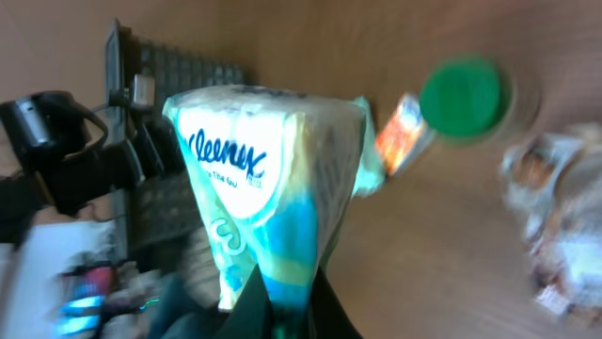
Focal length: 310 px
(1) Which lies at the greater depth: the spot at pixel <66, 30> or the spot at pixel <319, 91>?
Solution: spot at pixel <66, 30>
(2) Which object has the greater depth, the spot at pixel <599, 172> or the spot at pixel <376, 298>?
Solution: spot at pixel <376, 298>
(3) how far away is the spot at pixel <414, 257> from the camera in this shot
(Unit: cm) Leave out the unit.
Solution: 37.5
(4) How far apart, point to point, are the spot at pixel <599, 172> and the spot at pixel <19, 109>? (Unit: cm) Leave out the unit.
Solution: 51.0
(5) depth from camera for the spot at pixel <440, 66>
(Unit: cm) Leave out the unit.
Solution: 33.6
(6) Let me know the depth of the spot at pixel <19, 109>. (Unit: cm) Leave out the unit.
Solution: 31.5
